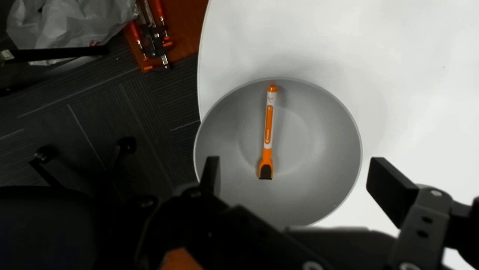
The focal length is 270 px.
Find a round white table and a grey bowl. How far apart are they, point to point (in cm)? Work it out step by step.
Round white table: at (397, 75), depth ≈ 30.8 cm
Grey bowl: at (317, 143), depth ≈ 33.6 cm
Offset in the image plane ≈ 11.2 cm
Depth offset = 33.6 − 30.8 = 2.8 cm
Total distance = √(offset in the image plane² + depth offset²) = √(11.2² + 2.8²) = 11.5 cm
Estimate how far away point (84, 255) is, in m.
0.774
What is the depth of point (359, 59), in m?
0.305
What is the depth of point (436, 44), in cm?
29.4
